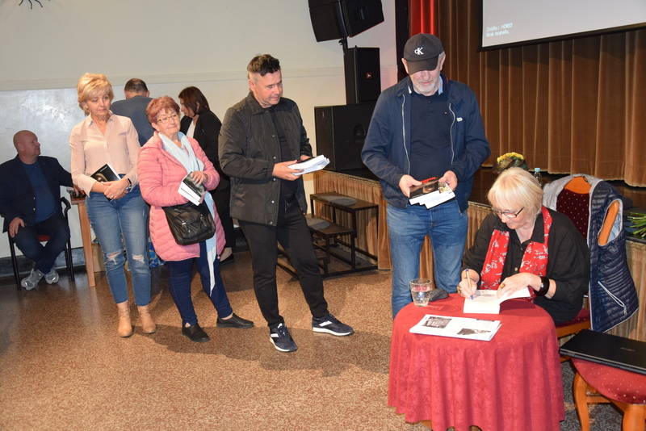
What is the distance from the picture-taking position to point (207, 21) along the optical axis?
5879mm

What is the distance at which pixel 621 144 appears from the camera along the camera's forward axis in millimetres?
4367

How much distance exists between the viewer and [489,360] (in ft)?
6.06

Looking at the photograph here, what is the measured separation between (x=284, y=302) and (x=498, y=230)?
209 cm

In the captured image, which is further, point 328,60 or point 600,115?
point 328,60

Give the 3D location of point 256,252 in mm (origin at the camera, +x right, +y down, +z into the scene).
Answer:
(-356, 196, 3119)

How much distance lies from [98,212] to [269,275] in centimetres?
111

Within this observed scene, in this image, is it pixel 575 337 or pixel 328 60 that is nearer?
pixel 575 337

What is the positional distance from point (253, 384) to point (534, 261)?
1522mm

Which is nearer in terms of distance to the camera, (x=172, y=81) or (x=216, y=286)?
(x=216, y=286)

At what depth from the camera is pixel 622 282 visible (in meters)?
2.48

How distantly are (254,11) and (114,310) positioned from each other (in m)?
3.40

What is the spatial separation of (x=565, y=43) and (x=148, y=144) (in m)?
3.37

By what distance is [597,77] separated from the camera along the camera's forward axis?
4457 mm

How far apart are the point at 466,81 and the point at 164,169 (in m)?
3.66

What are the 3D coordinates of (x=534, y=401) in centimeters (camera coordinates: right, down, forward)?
(69, 61, 190)

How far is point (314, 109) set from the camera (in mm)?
5875

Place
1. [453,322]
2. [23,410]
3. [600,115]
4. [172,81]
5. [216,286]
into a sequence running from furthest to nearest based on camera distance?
[172,81]
[600,115]
[216,286]
[23,410]
[453,322]

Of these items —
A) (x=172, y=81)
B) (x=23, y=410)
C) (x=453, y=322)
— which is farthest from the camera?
(x=172, y=81)

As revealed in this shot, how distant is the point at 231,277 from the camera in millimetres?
4867

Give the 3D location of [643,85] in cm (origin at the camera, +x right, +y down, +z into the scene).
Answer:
(225, -92, 410)

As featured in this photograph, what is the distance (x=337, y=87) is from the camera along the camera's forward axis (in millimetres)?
6438

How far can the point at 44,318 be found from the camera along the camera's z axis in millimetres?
4141
